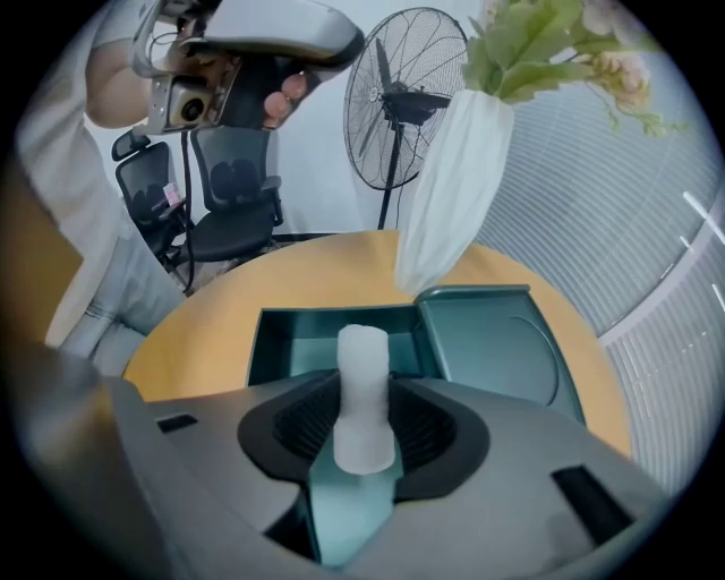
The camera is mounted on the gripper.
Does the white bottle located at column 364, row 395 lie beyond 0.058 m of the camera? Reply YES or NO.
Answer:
YES
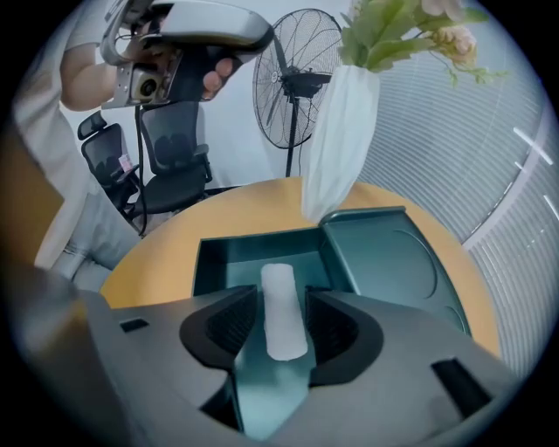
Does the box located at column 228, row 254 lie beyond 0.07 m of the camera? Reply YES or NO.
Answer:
YES
